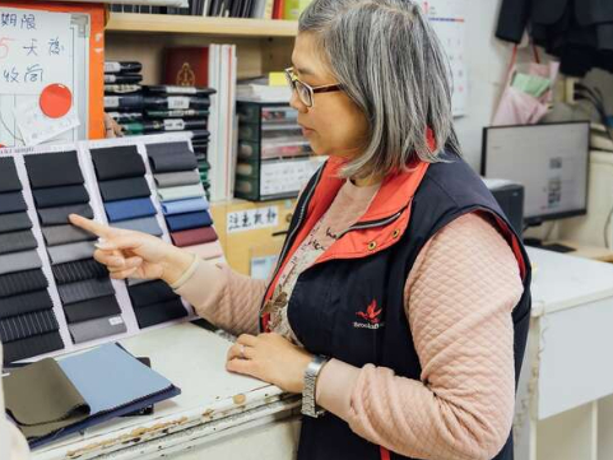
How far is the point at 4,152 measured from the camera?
1.46 meters

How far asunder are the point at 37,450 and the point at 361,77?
2.09 ft

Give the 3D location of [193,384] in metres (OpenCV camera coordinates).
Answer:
(-0.16, 0.21, 1.30)

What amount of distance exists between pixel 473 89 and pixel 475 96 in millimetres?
23

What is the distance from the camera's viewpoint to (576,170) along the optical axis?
3.08m

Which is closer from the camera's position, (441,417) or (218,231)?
(441,417)

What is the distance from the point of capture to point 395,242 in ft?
4.12

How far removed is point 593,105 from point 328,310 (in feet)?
7.43

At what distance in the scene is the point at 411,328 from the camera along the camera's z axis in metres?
1.25

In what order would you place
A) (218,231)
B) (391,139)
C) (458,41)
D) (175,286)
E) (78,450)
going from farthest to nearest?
(458,41) > (218,231) > (175,286) > (391,139) > (78,450)

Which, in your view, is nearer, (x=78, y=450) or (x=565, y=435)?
(x=78, y=450)

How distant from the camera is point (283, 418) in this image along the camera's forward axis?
1345 mm

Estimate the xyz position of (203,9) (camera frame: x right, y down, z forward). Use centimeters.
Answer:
(-22, -47, 204)

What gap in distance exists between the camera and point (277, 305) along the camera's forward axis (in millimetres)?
1421

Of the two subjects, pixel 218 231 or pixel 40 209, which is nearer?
pixel 40 209

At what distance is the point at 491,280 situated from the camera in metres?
1.22

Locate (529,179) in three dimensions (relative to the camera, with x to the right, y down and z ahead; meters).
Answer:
(0.67, -0.15, 2.90)

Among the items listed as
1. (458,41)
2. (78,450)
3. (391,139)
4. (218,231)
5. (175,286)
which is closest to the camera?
(78,450)

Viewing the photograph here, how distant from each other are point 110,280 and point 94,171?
0.19 m

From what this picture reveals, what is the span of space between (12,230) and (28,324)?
148 millimetres

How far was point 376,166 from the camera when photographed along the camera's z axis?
1331mm

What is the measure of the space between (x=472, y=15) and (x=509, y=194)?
0.83 m

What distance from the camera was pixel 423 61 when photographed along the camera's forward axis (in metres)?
1.30
